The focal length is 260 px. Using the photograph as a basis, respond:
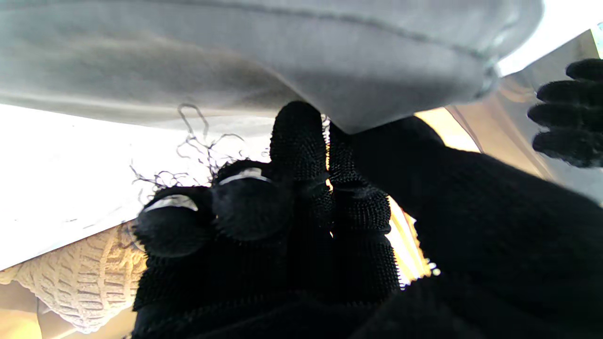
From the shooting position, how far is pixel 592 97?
0.177m

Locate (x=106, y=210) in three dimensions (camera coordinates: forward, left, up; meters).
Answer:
(0.360, 0.272, -0.058)

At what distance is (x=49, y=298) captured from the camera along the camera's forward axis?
0.418 meters

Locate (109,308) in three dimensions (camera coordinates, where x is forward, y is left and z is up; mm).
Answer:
(420, 314, -229)

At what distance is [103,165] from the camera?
231 millimetres

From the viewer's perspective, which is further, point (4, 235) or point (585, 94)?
point (4, 235)

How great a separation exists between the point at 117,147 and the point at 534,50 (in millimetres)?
861

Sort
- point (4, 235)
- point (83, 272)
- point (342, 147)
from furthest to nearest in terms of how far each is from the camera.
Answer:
point (83, 272), point (4, 235), point (342, 147)

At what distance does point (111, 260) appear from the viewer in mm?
451

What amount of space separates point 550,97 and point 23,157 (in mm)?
390

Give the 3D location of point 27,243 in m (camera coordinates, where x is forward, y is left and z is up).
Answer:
(0.351, 0.380, -0.103)

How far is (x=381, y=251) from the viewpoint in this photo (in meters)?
0.103

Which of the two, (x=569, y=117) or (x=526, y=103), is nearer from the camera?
(x=569, y=117)

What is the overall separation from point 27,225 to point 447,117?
0.802 m

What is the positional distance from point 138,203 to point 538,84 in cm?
106.3

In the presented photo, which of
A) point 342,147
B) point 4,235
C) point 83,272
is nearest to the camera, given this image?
point 342,147

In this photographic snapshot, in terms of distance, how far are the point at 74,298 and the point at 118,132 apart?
16.10 inches

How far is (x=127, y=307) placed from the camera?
1.386 ft

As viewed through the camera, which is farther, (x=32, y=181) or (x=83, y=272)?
(x=83, y=272)

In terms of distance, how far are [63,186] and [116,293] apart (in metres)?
0.287

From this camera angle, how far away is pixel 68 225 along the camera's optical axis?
0.352 m

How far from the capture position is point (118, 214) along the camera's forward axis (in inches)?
15.99

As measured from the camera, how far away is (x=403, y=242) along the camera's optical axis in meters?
0.519
